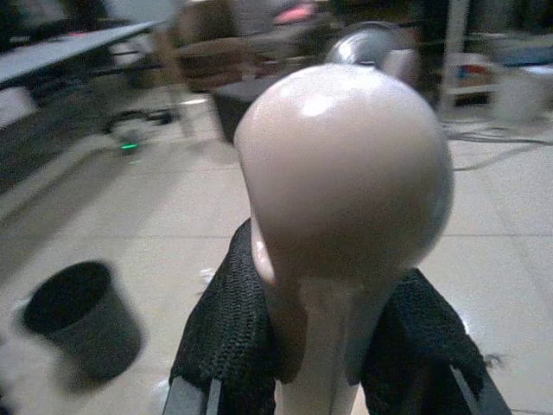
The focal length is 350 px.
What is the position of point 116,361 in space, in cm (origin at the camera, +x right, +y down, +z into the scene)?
(-42.0, 39.5, 89.3)

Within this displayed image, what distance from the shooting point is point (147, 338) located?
985mm

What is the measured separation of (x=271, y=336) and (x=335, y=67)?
47mm

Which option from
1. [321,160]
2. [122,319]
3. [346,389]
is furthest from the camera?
[122,319]

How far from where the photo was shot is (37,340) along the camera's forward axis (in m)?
0.811

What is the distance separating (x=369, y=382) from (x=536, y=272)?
1118 millimetres

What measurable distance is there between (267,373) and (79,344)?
940mm

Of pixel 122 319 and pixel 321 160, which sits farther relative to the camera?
pixel 122 319

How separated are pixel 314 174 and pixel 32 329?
101.7 centimetres

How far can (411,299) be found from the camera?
0.204 ft

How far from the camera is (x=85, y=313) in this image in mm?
964

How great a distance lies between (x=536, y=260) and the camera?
97.5 centimetres

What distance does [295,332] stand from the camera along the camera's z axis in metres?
0.059

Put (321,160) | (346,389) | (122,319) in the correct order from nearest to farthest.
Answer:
(321,160) → (346,389) → (122,319)

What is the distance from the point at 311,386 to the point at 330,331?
0.86 inches

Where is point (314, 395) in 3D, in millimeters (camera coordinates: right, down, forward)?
(8, 40, 75)

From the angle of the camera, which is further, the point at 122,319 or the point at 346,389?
the point at 122,319

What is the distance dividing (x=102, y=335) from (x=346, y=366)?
3.071 feet

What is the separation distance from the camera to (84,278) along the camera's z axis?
94.1cm

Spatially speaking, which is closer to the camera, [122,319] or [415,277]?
[415,277]

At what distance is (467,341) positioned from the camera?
0.060 metres

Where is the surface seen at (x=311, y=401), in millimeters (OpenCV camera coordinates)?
(7, 43, 78)

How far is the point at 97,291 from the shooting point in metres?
0.951
